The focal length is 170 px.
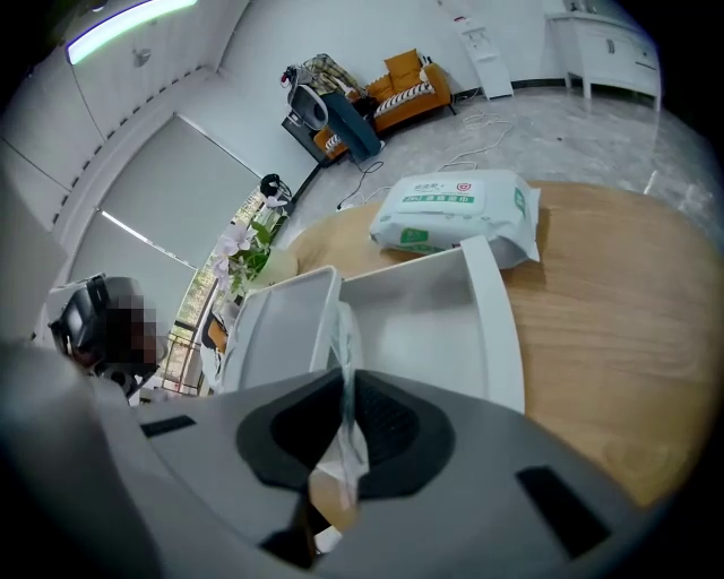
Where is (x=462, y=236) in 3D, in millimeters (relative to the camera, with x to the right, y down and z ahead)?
(101, -48, 144)

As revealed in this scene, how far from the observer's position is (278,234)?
8.430 ft

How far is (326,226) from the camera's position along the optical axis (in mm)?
444

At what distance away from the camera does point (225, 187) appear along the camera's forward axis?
6.652 ft

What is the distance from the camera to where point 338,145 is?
6.282 ft

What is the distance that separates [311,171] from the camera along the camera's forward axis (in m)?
2.888

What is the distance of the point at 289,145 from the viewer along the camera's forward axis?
2.457 meters

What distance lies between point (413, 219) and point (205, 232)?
2.988 meters

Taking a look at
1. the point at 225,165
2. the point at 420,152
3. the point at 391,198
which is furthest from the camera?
the point at 225,165

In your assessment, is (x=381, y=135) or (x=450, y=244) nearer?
(x=450, y=244)

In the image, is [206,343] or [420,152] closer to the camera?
[420,152]

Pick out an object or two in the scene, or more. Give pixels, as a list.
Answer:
- thin clear sheet (343, 339)

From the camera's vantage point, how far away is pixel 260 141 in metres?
2.135

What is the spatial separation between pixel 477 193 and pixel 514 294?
0.109m

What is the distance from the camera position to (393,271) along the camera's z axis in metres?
0.159

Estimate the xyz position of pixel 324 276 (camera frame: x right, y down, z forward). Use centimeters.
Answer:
(-3.7, -1.2, 19.0)

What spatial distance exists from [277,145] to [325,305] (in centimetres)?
359.5

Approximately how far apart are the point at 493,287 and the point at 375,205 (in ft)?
1.033
